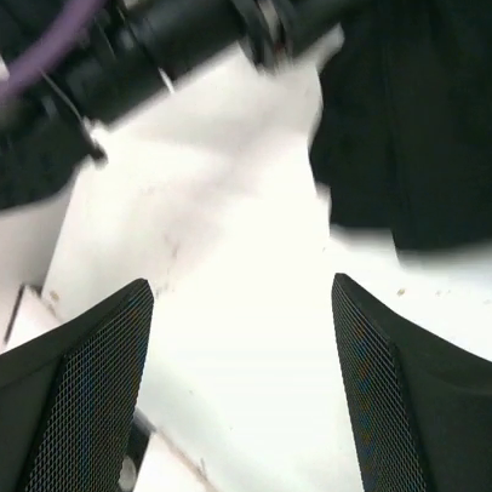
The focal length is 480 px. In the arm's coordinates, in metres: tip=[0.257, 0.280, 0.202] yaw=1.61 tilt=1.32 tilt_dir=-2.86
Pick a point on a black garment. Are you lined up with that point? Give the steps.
Black garment: pixel (481, 119)
Going straight down, the gripper lands at: (469, 336)
Offset right in the picture ≈ 0.033 m
Offset up in the picture ≈ 0.124 m
Picture right, in the arm's axes = (cos(yaw), sin(yaw)) = (cos(1.61), sin(1.61)) = (-0.039, 0.999)
Picture up, in the arm's axes = (-sin(yaw), cos(yaw)) = (-0.999, -0.039)
Move = offset right · picture right + offset up · picture up = 0.033 · (-0.039, 0.999) + 0.124 · (-0.999, -0.039) = (-0.125, 0.028) m
Goal = tip + move = (0.257, 0.280) + (-0.125, 0.028) = (0.132, 0.308) m
Distance to move = √((-0.125)² + 0.028²) = 0.128 m
Lined up (within 0.02 m)? 0.128 ≥ 0.02, so no
